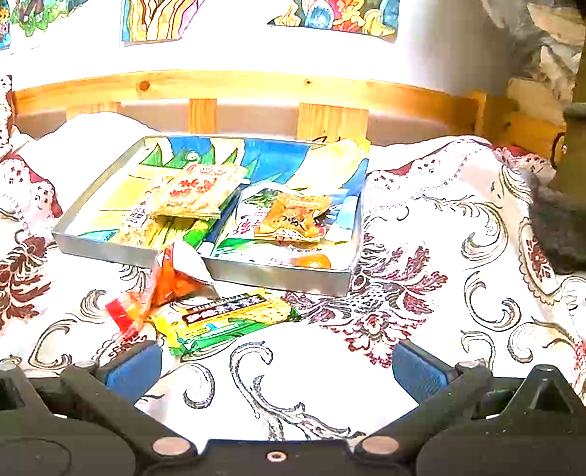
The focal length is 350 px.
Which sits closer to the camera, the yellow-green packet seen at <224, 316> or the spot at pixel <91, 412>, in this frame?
the spot at pixel <91, 412>
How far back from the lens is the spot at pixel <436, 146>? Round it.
19 inches
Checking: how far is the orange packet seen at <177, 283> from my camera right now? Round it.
12 inches
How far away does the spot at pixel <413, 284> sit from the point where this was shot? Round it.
12 inches
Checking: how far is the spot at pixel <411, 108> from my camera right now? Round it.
22 inches
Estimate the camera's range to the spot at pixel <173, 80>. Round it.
22 inches
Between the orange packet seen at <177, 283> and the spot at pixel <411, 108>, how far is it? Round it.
19 inches
